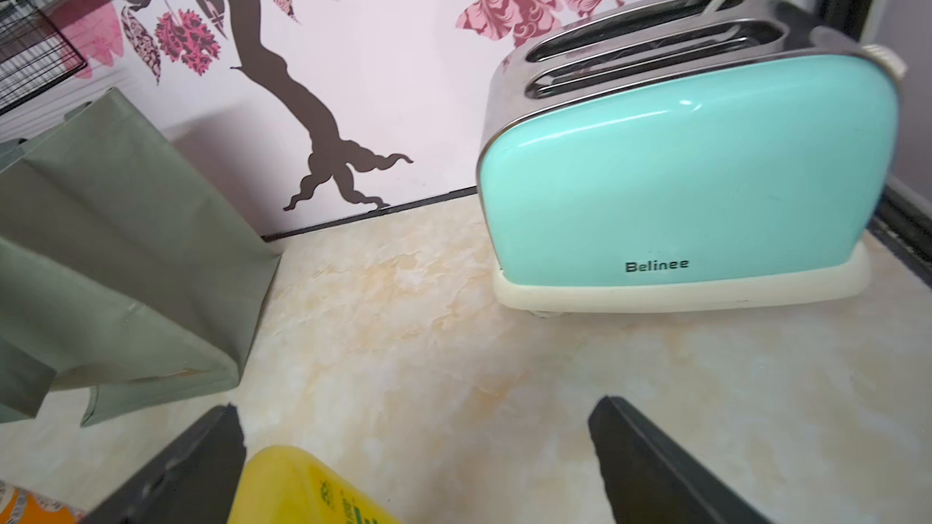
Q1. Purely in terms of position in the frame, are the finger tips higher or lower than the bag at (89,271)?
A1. Lower.

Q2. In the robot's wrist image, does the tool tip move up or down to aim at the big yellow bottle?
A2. Down.

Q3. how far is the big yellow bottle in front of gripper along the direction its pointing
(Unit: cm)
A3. 1.4 cm.

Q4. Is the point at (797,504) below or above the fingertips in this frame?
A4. Below.

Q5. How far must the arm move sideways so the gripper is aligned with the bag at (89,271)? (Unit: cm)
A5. 31.3 cm to the left.

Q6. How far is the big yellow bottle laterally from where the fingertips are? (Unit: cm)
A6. 4.4 cm to the left.

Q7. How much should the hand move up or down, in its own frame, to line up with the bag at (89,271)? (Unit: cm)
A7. 11.7 cm down.

